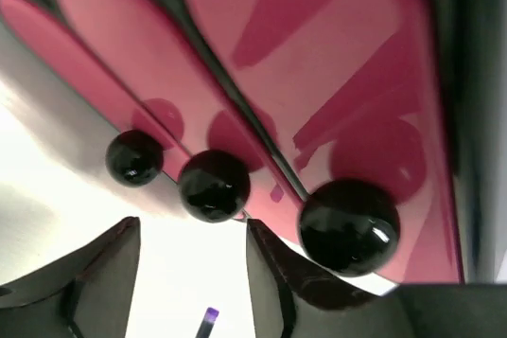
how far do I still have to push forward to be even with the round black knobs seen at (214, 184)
Roughly 9mm ahead of the tips.

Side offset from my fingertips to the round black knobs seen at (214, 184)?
It's 9mm right.

